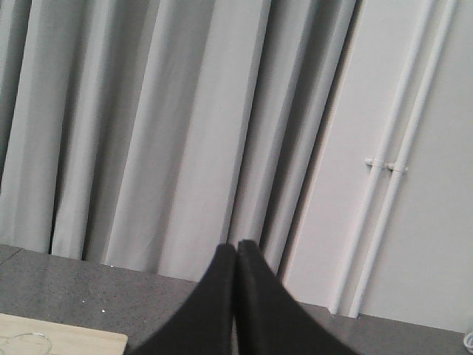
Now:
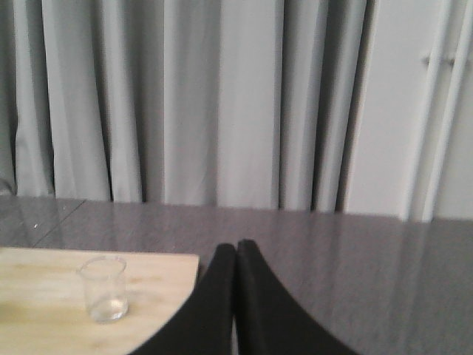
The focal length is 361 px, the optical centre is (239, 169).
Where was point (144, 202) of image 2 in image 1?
[83, 260]
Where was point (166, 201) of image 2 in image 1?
[106, 262]
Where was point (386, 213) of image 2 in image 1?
[321, 300]
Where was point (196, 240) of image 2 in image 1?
[130, 313]
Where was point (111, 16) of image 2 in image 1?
[87, 78]
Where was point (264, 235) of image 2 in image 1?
hidden
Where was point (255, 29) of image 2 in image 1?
[222, 114]
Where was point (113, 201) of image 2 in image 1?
[50, 254]
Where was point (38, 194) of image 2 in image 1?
out of view
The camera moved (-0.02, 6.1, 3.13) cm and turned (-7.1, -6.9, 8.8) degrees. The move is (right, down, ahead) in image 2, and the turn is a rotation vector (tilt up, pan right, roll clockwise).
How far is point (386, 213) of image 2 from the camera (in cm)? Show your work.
Match in image 1: (321, 300)
Lens distortion: small
Corrected for the turn = (321, 300) rotated by (7.1, 6.9, -8.8) degrees = (380, 238)
Shift in y = 238 − 213 = 25 px
Pixels from centre = 238 − 169 = 69 px
Depth = (focal length × move down − pixels from centre × move ahead) / shift = (361 × 6.1 − 69 × 3.13) / 25 = (2202.1 − 215.97) / 25 = 1986.13 / 25 = 79.4 cm
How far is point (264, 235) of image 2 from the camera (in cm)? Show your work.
Match in image 1: hidden, so can't triangulate
Depth by eye ≈ 67.0 cm
